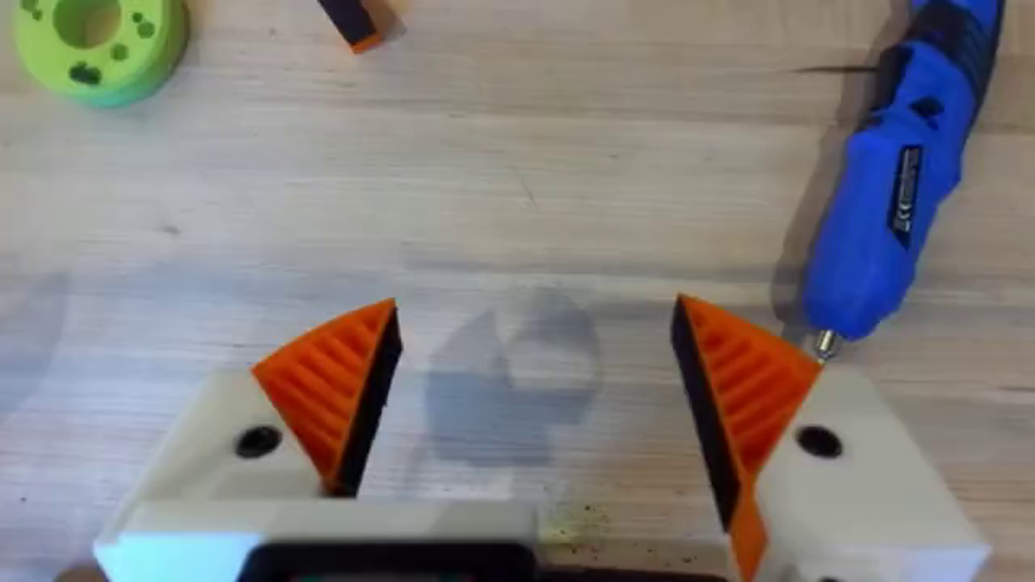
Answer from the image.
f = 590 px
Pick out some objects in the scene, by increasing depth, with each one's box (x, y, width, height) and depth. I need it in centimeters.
1. blue rotary tool: [802, 0, 202, 361]; 28.8 cm
2. green tape roll: [15, 0, 173, 107]; 32.5 cm

